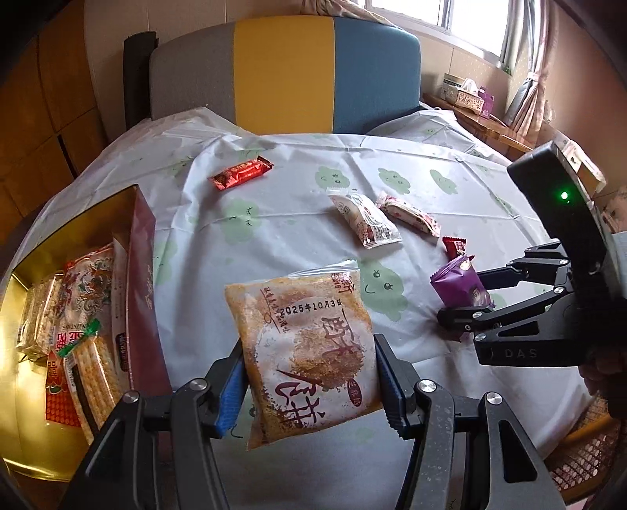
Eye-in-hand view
The camera is separated from the spot at pixel (419, 385) by 6.9 centimeters.
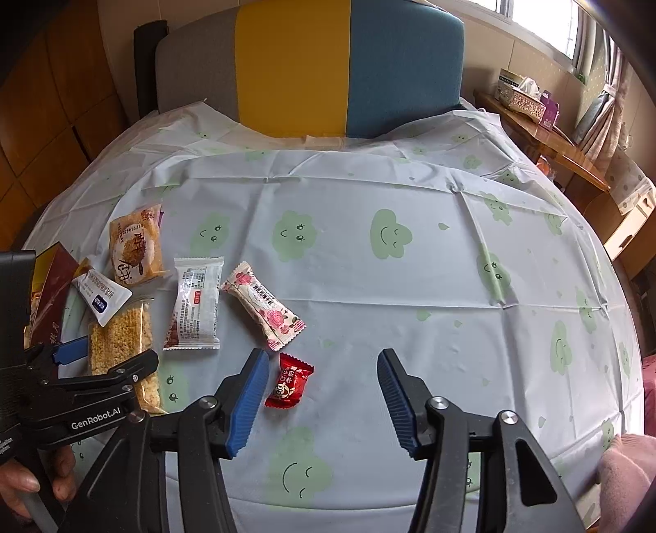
The camera is separated from the spot at pixel (275, 347) by 18.3 centimeters.
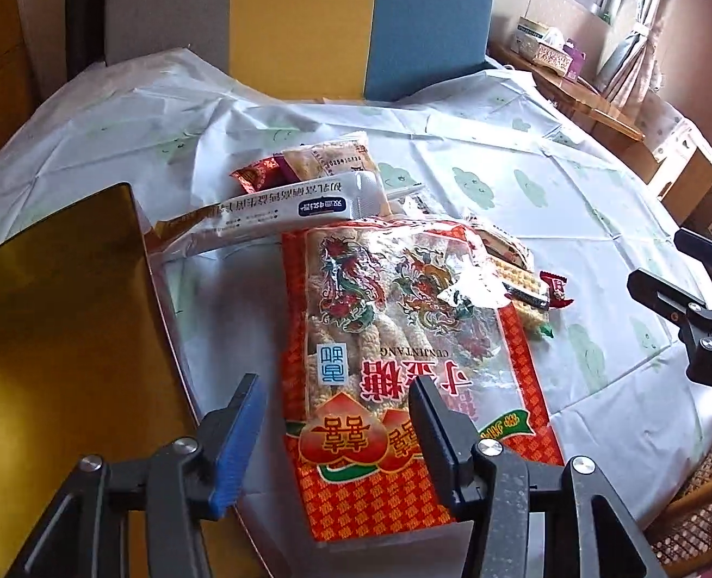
The camera is separated from the spot at pixel (593, 255) by 31.9 centimeters.
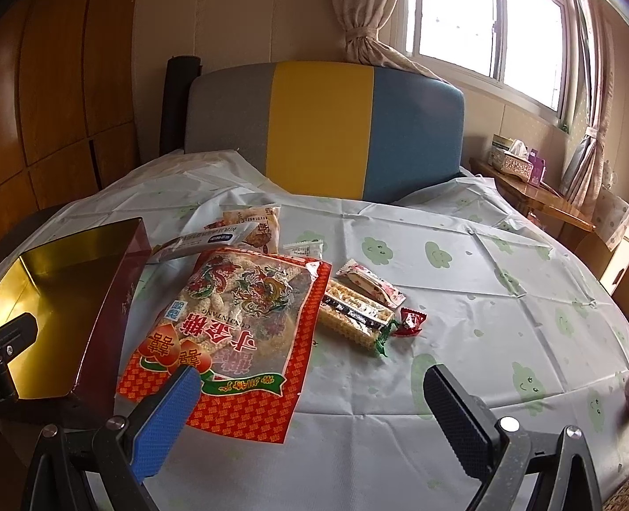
The camera is separated from the spot at pixel (338, 491) by 12.4 centimeters.
